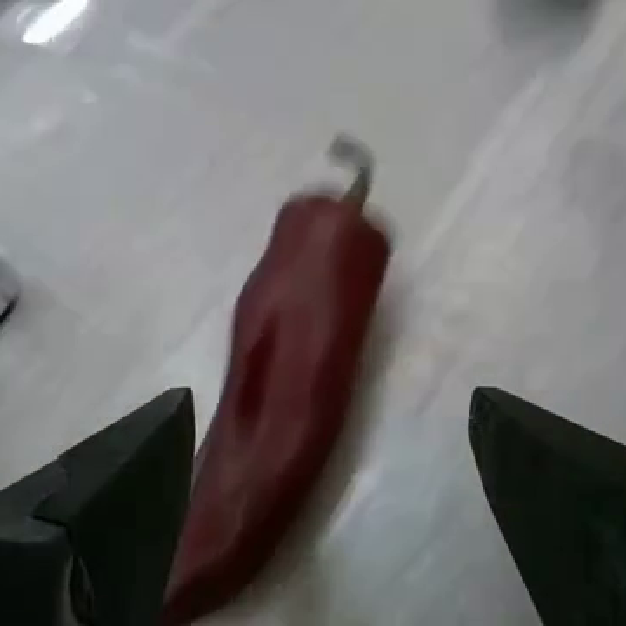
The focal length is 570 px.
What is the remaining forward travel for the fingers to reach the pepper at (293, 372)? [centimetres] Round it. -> around 4 cm
